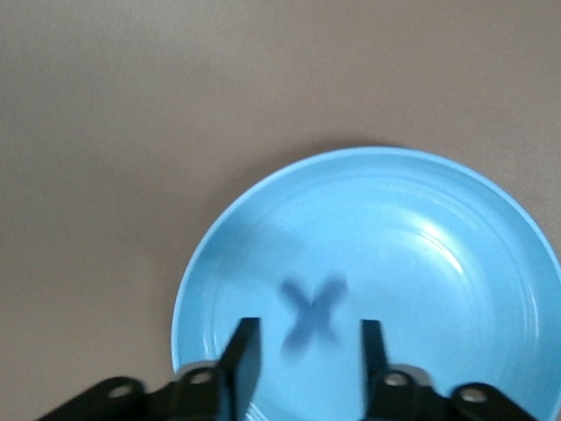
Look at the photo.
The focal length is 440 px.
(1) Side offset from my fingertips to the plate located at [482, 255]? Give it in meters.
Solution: 0.086 meters to the right
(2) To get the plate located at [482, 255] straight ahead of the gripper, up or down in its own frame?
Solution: up
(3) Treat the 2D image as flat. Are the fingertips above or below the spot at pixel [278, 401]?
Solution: above
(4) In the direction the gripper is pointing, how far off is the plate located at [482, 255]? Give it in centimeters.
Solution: 6.8 centimeters
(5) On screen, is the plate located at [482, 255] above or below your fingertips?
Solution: above
